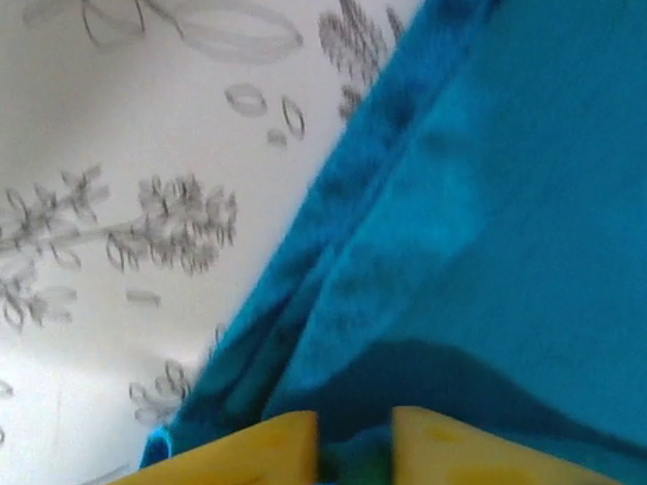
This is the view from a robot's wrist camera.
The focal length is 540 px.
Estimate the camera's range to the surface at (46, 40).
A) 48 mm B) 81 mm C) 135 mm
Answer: B)
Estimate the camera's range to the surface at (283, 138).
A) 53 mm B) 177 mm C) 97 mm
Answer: C)
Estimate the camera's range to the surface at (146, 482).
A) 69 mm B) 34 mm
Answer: A)
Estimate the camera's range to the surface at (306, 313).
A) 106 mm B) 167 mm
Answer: A)
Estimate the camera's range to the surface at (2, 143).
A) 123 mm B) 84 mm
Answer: B)
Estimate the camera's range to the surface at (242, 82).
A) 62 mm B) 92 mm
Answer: B)
